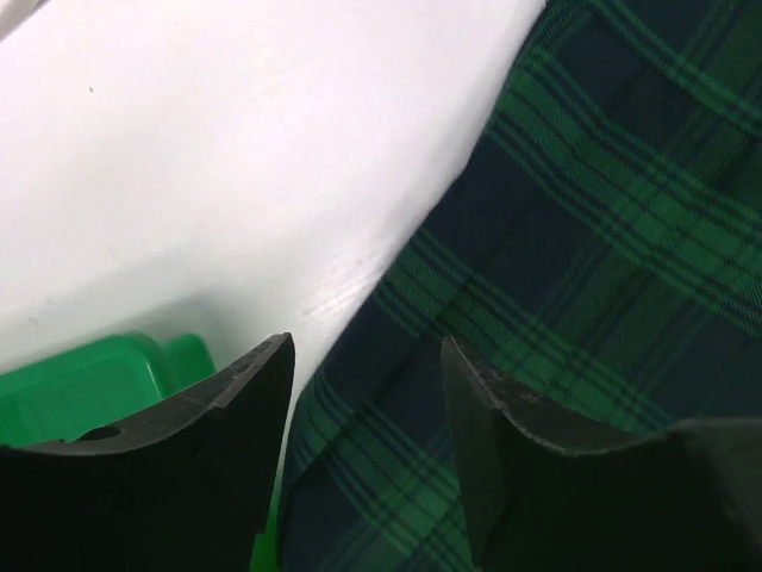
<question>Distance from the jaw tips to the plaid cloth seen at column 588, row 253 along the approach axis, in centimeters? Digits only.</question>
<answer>6.0</answer>
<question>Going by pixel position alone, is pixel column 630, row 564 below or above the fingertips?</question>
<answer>Below.</answer>
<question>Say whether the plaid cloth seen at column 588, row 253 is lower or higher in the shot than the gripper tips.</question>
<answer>Higher.</answer>
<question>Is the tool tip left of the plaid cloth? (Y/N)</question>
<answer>Y.</answer>
